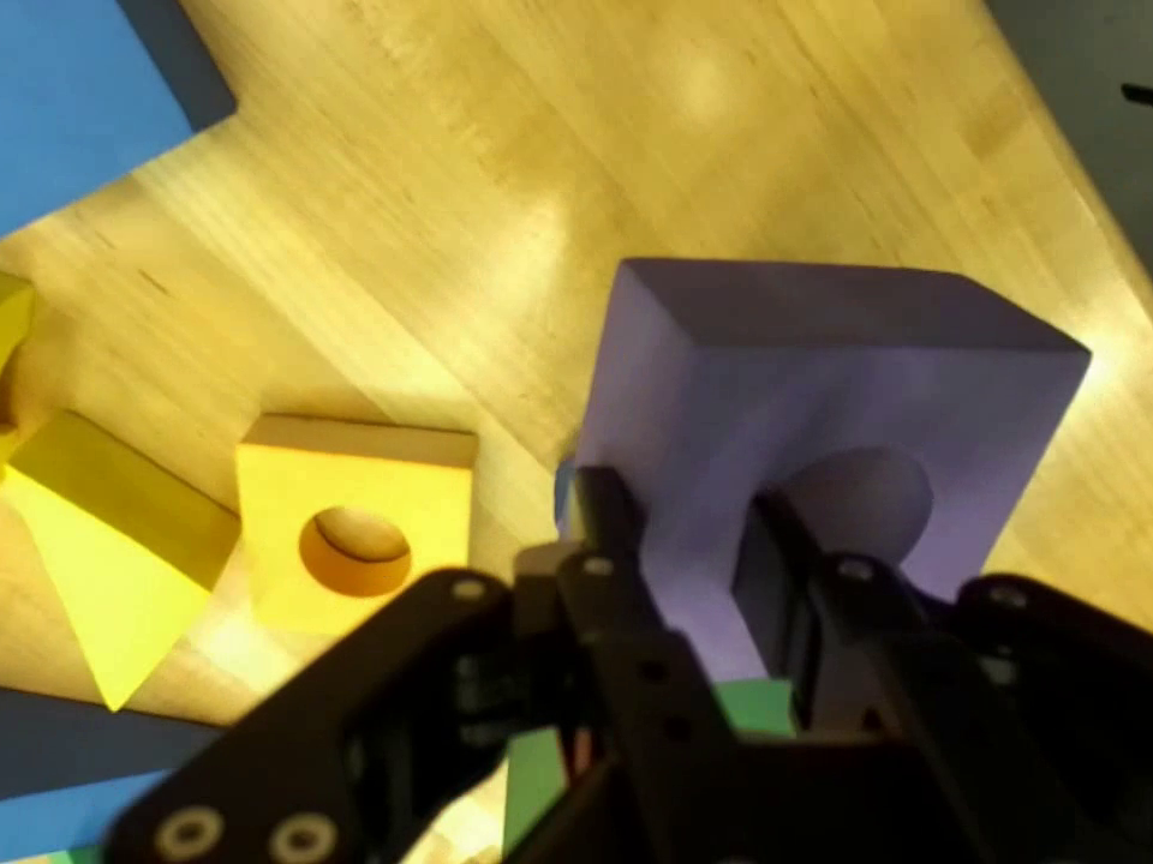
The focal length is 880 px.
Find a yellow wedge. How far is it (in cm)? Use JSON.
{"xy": [120, 577], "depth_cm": 28.9}
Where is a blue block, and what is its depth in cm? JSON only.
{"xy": [3, 109], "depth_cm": 21.8}
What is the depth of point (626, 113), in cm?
24.9
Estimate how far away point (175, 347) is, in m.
0.290
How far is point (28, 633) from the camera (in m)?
0.357
